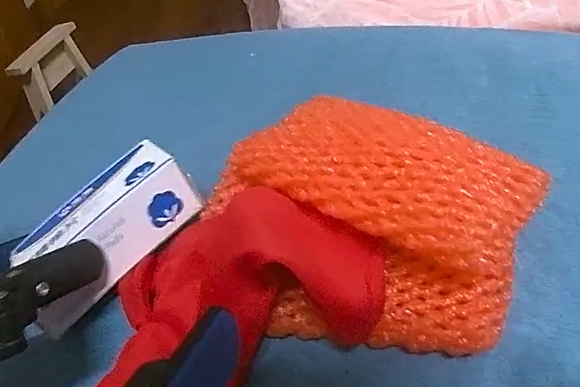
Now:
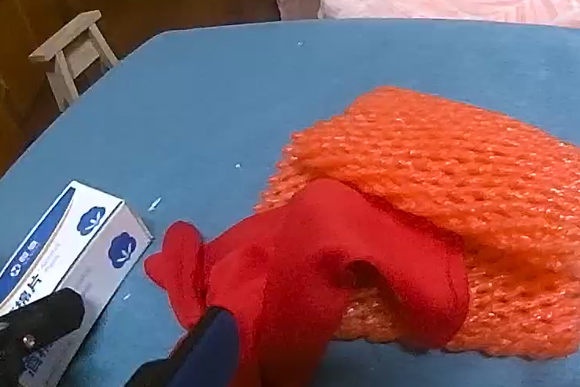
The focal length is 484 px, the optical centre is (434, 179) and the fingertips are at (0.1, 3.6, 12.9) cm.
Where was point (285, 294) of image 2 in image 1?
[216, 295]
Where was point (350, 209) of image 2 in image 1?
[272, 214]
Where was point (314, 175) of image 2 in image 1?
[251, 183]
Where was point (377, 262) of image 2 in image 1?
[289, 263]
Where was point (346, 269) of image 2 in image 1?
[263, 271]
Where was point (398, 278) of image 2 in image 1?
[312, 278]
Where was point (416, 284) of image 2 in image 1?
[332, 284]
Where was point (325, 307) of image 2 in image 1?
[253, 307]
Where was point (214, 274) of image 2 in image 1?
[158, 278]
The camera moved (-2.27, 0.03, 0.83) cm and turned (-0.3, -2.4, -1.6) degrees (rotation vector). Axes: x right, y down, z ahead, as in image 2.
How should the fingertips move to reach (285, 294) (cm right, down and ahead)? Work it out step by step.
Match in image 1: (216, 295)
Lens distortion: too large to triangulate
Depth by eye: about 14.3 cm
Right of the camera: about -4.7 cm
Down from the camera: about 3.6 cm
Offset = (right, down, depth) - fingertips = (-4.7, 3.6, 14.3) - (0.1, 3.6, 12.9) = (-4.8, 0.0, 1.4) cm
Would closing now pinch that exact spot? maybe
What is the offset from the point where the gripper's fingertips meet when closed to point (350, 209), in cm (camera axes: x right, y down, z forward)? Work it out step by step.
Match in image 1: (272, 214)
Lens distortion: too large to triangulate
Depth by eye: about 15.8 cm
Right of the camera = (x - centre x) * depth / focal length = (350 - 434) * 15.8 / 484 = -2.7 cm
Down from the camera = (y - centre y) * depth / focal length = (209 - 179) * 15.8 / 484 = 1.0 cm
Offset = (right, down, depth) - fingertips = (-2.7, 1.0, 15.8) - (0.1, 3.6, 12.9) = (-2.8, -2.6, 2.9) cm
Would closing now pinch that exact spot? no
